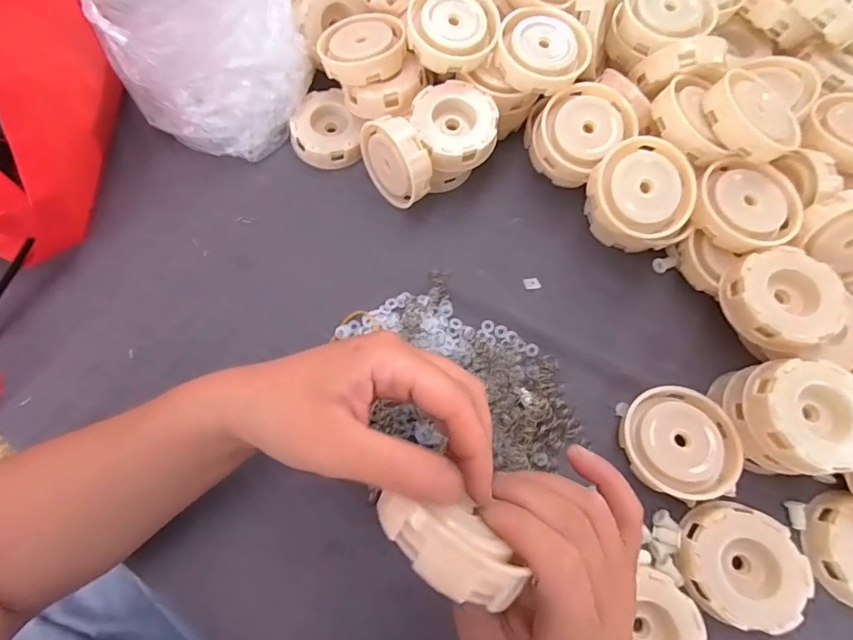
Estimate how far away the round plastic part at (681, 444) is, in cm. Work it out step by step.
Opposite edges: (620, 444), (742, 445)
True size ≈ 8.0 cm
Size in the image = √((742 − 620)² + (445 − 444)²) = 122 px
Focal length ≈ 470 px
Distance = focal length × true size / size in the image = 470 × 8.0 / 122 = 30.8 cm
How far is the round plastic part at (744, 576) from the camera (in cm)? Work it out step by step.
Opposite edges: (676, 565), (810, 565)
True size ≈ 8.2 cm
Size in the image = 810 − 676 = 134 px
Distance = focal length × true size / size in the image = 470 × 8.2 / 134 = 28.8 cm
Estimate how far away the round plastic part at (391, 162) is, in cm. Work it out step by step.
Opposite edges: (373, 120), (419, 200)
True size ≈ 7.0 cm
Size in the image = √((419 − 373)² + (200 − 120)²) = 92 px
Distance = focal length × true size / size in the image = 470 × 7.0 / 92 = 35.8 cm
